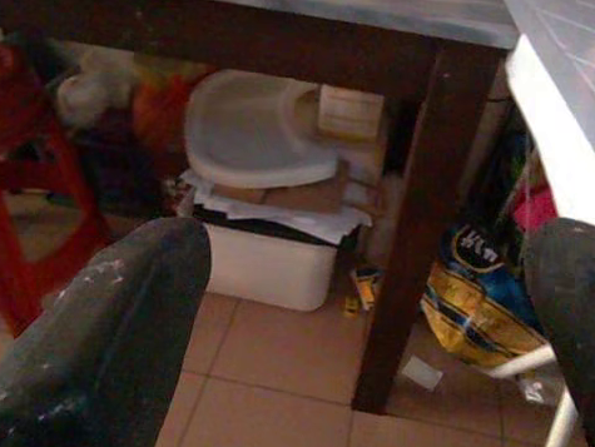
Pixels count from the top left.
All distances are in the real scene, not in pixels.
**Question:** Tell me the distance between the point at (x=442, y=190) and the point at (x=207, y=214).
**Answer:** About 50.5 cm

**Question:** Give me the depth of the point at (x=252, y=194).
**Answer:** About 95.5 cm

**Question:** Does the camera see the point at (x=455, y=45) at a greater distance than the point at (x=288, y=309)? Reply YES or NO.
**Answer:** NO

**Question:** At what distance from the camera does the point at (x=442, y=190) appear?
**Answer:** About 58.1 cm

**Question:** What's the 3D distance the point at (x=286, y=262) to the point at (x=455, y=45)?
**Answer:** About 58.0 cm

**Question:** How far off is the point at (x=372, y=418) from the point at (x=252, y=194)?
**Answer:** About 45.8 cm

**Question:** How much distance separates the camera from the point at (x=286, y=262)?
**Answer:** About 96.8 cm

